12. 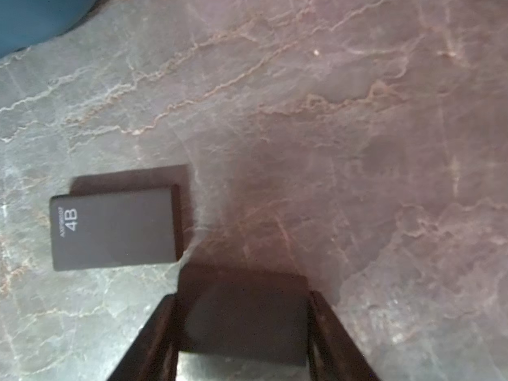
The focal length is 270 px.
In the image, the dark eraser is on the left.
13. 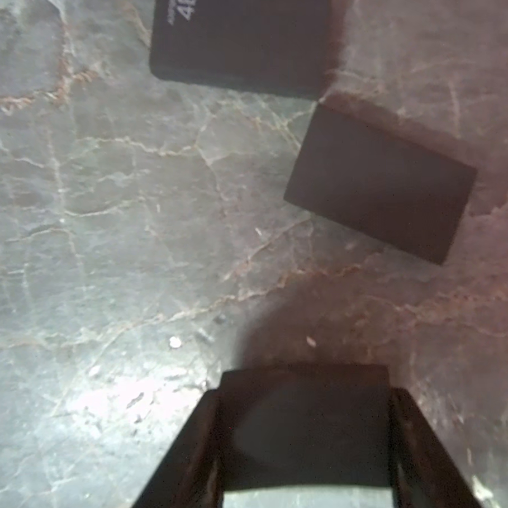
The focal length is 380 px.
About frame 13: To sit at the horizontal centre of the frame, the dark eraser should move left.
